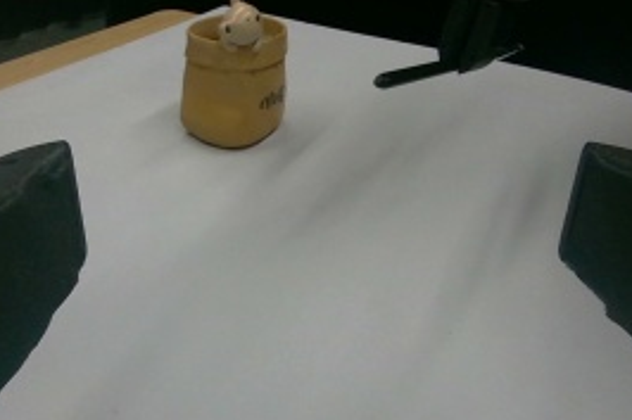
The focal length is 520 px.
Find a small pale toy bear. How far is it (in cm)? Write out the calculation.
Location: (241, 29)
Edges: (222, 22), (260, 22)
Apparent span = 260 - 222 = 38 px
True span ~ 2.4 cm
Depth = focal length * true span / apparent span = 520 * 2.4 / 38 = 32.8 cm
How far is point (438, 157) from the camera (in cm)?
39.3
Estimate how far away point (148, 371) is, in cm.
22.4
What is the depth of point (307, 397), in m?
0.22
